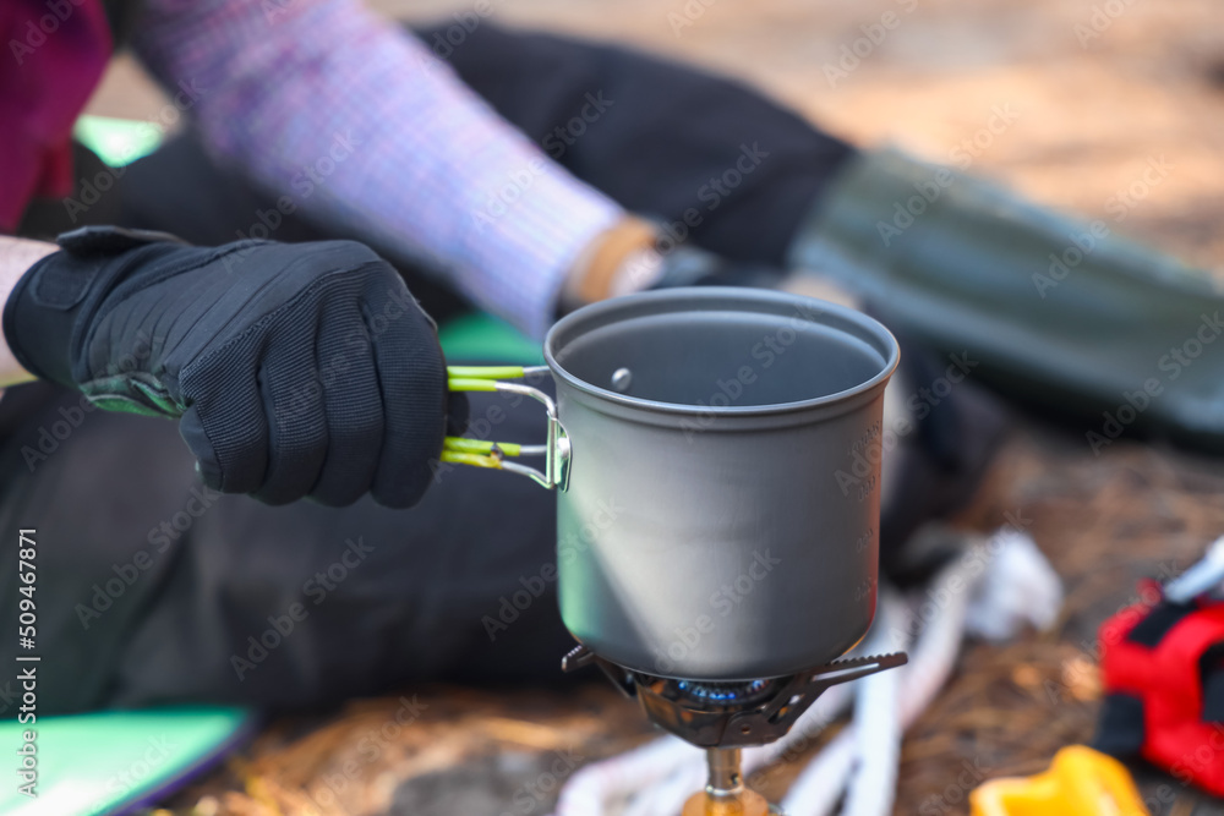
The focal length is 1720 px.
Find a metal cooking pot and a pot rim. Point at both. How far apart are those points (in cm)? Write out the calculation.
Metal cooking pot: at (711, 478), depth ≈ 55.4 cm
Pot rim: at (722, 304), depth ≈ 63.0 cm
Gap across the image ≈ 6.1 cm
Depth gap = 63.0 - 55.4 = 7.6 cm
Total distance = √(gap across the image² + depth gap²) = √(6.1² + 7.6²) = 9.7 cm
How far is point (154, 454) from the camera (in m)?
0.87
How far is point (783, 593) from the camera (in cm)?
57.0
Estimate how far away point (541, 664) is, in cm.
89.5
